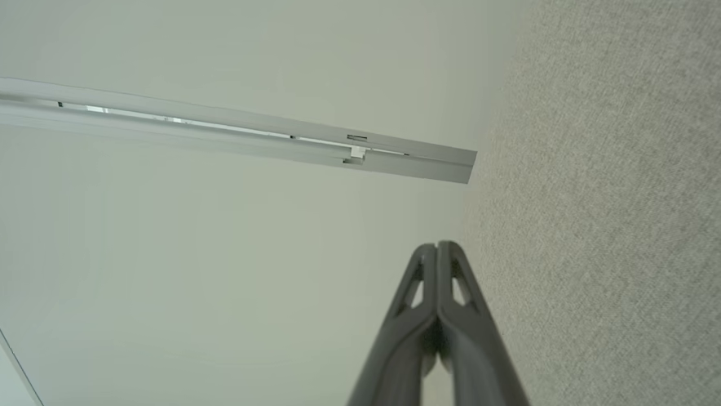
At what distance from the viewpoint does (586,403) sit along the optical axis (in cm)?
17.9

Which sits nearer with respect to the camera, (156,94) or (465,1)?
(465,1)

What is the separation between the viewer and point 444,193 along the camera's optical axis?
795 millimetres

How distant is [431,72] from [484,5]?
0.417ft

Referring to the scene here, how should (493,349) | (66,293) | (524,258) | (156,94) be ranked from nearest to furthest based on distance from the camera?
1. (493,349)
2. (524,258)
3. (156,94)
4. (66,293)

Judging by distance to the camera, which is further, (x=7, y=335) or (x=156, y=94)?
(x=7, y=335)

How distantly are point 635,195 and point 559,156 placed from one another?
72mm

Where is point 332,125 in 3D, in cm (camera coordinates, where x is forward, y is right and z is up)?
(72.9, -4.6, 13.4)

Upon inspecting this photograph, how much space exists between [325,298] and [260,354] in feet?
0.85

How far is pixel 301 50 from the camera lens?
0.66 metres

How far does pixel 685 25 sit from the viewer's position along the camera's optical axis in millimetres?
151

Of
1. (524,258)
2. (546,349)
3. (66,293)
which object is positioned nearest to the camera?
(546,349)

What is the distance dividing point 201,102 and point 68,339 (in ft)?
2.31

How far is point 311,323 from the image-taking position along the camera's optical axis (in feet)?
3.28

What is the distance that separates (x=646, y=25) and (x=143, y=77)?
709 mm

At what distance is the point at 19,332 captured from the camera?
999 mm

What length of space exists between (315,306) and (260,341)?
0.599 ft

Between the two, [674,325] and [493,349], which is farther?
[674,325]

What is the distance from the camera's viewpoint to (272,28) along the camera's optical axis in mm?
648

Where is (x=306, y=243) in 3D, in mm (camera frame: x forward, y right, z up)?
(869, -110, -86)

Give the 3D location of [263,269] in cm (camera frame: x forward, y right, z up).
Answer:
(90.9, -20.7, -14.7)

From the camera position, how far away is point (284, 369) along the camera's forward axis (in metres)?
1.09

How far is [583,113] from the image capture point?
21.5cm
